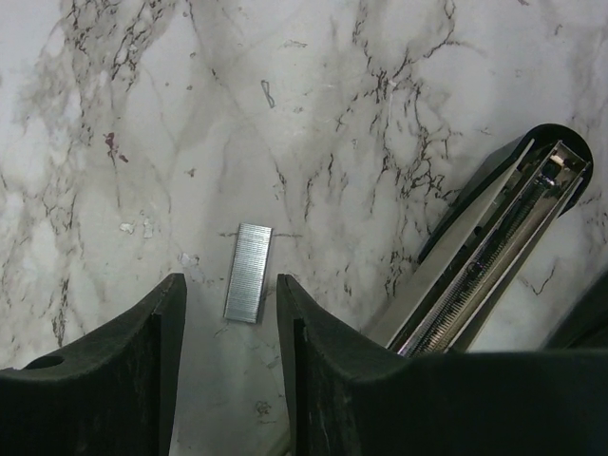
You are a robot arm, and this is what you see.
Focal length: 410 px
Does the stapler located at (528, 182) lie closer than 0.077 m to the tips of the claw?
no
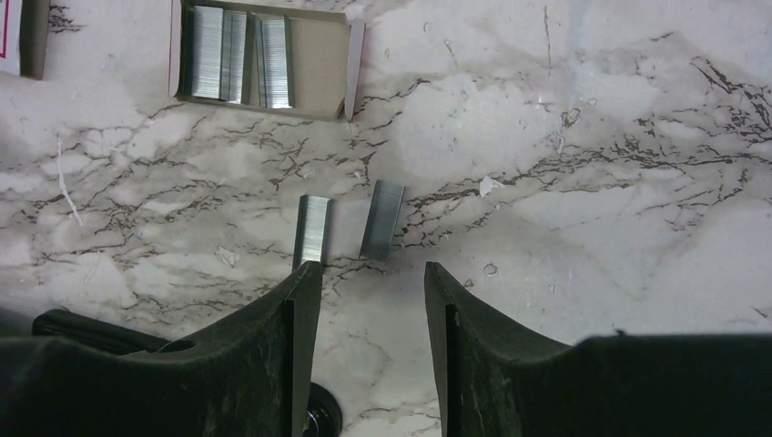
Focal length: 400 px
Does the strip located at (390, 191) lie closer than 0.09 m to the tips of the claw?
yes
